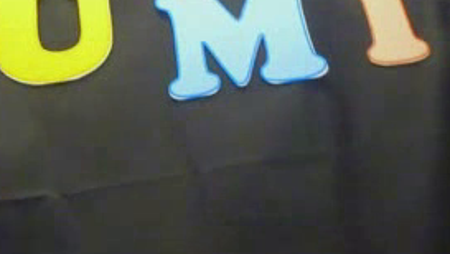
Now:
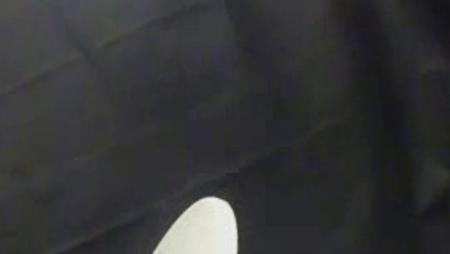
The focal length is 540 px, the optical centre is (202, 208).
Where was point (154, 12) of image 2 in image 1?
[267, 150]
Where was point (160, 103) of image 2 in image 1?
[248, 234]
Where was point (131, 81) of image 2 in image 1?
[228, 208]
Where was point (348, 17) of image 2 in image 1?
[444, 189]
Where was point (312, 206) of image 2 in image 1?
out of view
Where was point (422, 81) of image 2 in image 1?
out of view
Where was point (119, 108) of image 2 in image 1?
[209, 229]
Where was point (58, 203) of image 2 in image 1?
out of view
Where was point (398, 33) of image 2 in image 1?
out of view
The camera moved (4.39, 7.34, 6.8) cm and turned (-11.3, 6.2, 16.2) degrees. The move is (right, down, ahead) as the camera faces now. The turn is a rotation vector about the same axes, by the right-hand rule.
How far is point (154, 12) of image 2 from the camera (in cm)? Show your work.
Match in image 1: (267, 150)
Lens distortion: too large to triangulate
Depth by eye ≈ 106.6 cm
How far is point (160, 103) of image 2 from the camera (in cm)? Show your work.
Match in image 1: (248, 234)
Lens distortion: too large to triangulate
Depth by eye ≈ 109.3 cm
